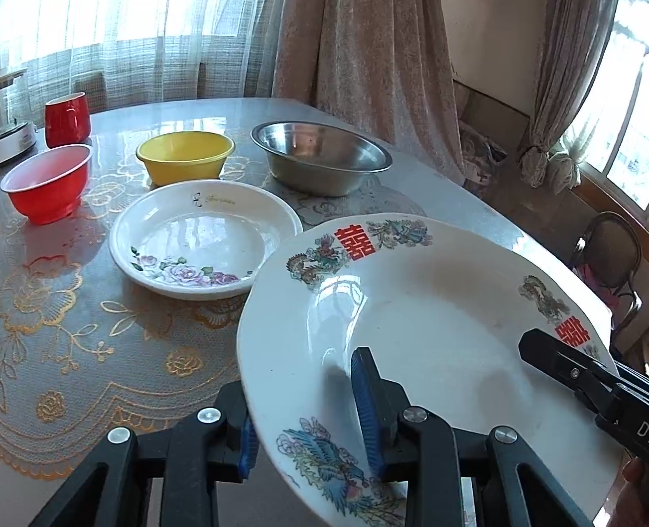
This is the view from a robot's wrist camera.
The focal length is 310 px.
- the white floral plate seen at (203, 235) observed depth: 25.4 cm
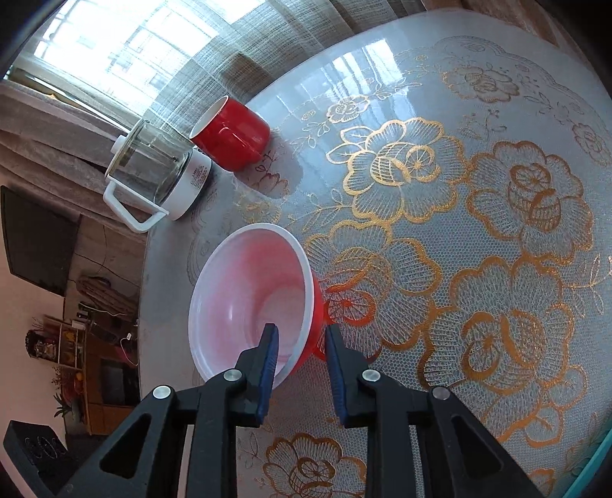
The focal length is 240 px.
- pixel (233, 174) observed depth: 31.8 cm
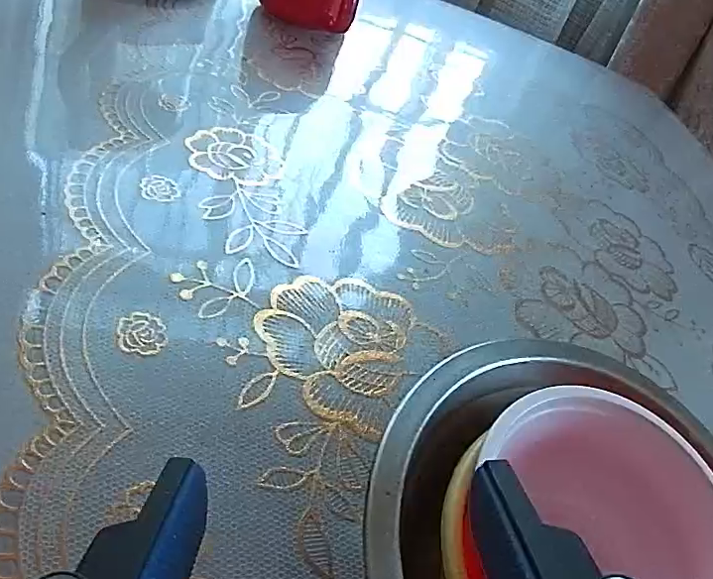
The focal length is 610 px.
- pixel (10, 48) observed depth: 34.2 cm
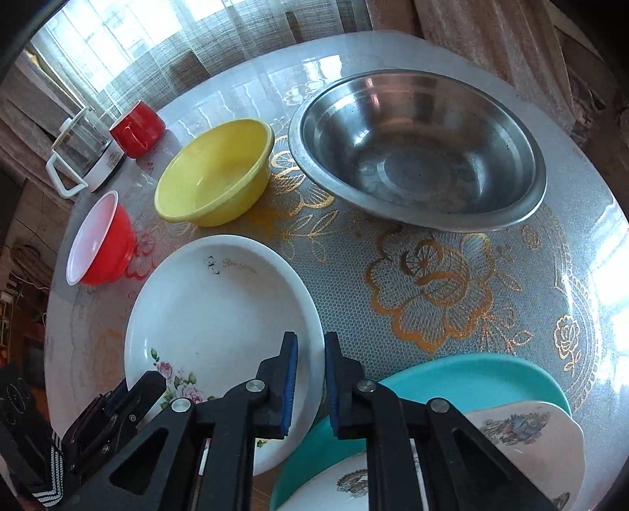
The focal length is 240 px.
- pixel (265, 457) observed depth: 9.8 cm
